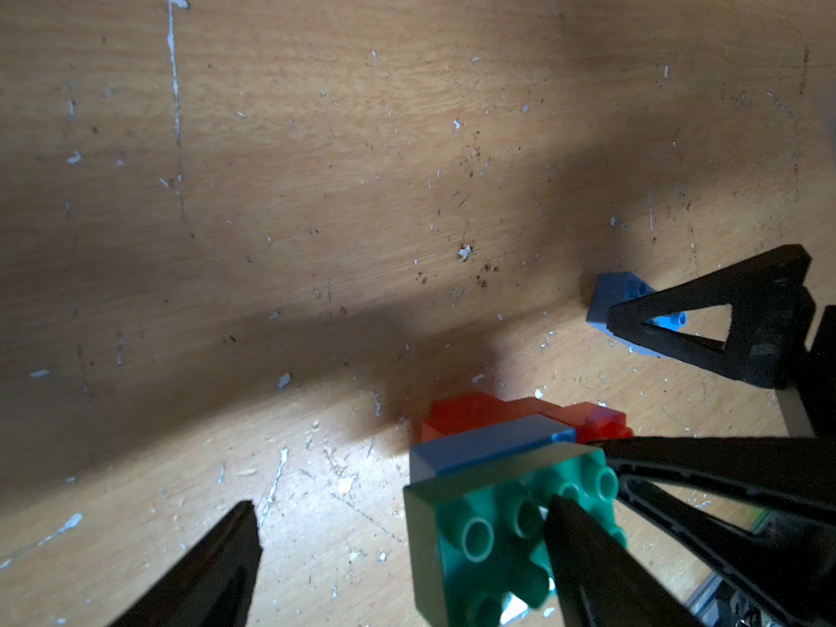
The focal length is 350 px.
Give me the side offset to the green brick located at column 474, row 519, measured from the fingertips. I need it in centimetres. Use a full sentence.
The left/right gap between the gripper fingers and the green brick located at column 474, row 519 measures 1.8 centimetres right.

